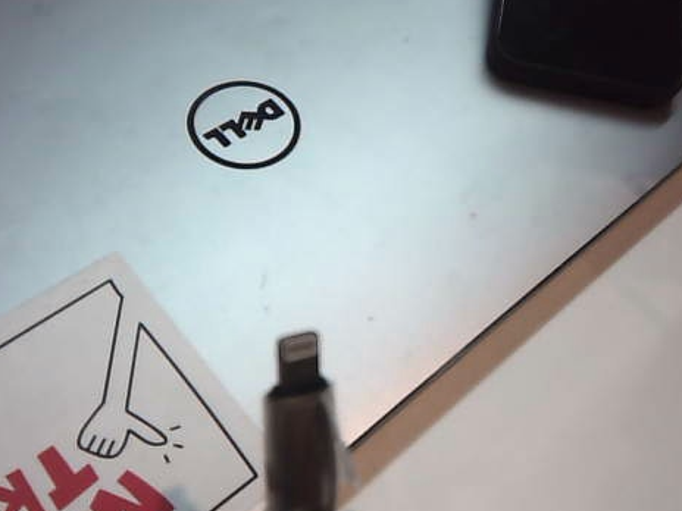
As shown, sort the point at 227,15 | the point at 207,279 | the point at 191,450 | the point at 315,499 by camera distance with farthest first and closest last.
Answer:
the point at 227,15 → the point at 207,279 → the point at 191,450 → the point at 315,499

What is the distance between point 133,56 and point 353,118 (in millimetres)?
85

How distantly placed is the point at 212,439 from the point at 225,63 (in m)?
0.143

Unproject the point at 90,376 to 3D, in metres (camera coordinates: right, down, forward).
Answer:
(-0.072, 0.035, 0.197)

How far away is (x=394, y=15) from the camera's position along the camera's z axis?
11.10 inches

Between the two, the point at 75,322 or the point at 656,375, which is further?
the point at 656,375

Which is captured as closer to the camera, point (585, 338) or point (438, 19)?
point (585, 338)

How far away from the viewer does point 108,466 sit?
185mm

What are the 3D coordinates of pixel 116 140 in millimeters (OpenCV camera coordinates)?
(-78, -40, 238)

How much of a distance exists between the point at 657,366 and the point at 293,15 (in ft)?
0.642

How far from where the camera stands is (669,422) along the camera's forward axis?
22.5 cm

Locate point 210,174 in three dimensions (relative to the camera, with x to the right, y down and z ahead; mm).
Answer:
(-45, -28, 235)

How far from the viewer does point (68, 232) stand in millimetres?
219

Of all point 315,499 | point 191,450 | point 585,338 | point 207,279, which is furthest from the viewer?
point 585,338

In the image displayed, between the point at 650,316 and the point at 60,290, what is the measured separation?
0.204 metres

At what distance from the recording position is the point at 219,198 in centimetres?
23.0

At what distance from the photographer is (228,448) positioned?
0.624 ft

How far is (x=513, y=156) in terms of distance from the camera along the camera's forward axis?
25.2 cm

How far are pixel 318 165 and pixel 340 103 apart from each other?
3.0cm

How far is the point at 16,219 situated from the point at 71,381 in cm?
5.9

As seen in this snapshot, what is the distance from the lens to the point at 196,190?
23.1 centimetres

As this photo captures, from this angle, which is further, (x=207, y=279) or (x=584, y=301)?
(x=584, y=301)

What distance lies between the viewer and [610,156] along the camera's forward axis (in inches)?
10.09
